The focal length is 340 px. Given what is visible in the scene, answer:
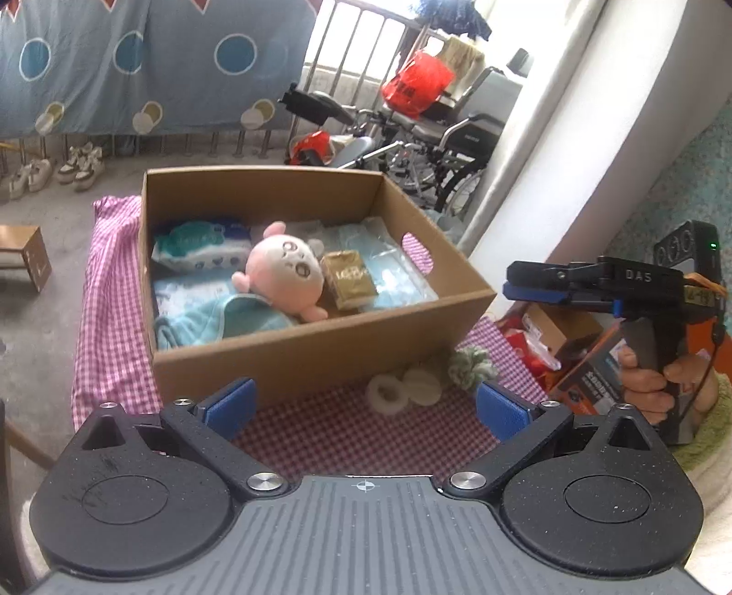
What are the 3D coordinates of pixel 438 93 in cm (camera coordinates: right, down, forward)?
(31.1, -90.6, 128.3)

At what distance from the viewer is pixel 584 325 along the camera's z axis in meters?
1.165

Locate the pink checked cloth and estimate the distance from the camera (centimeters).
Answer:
(348,435), 32.2 centimeters

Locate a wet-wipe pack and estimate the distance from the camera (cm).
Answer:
(201, 247), 36.8 cm

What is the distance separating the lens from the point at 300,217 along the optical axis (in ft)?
1.637

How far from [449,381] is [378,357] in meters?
0.123

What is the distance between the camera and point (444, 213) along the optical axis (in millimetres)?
1412

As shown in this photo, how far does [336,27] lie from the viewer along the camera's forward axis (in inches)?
51.66

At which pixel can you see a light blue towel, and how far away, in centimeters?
[220,321], 31.0 centimeters

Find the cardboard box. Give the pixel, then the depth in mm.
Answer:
[320, 357], 286 mm

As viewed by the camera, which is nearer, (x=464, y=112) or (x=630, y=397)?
(x=630, y=397)

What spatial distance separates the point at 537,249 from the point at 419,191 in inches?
22.87

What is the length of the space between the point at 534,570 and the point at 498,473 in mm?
27

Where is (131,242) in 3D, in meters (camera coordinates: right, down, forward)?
(-0.321, -0.080, 0.383)

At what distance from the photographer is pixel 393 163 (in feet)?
3.968

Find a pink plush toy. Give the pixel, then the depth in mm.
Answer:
(286, 270), 354 mm

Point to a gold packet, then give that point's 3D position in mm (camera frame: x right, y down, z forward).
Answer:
[348,279], at (-22, -26, 414)

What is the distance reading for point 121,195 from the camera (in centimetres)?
112.5

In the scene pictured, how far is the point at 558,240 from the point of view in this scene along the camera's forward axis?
943 mm

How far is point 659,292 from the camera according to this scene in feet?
0.528

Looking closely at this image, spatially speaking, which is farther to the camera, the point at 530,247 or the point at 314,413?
the point at 530,247

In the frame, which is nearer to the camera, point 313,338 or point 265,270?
point 313,338

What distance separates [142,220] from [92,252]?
0.171 m
